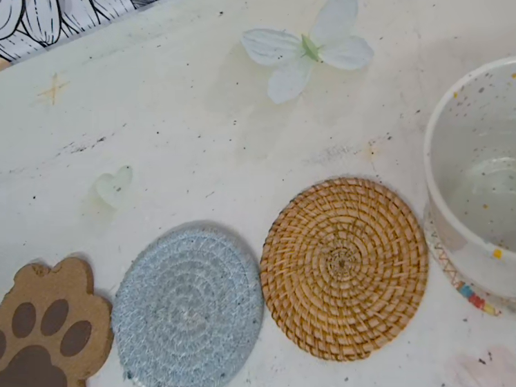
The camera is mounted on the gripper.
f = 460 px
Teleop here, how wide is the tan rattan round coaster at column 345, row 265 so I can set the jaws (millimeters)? 105 mm.
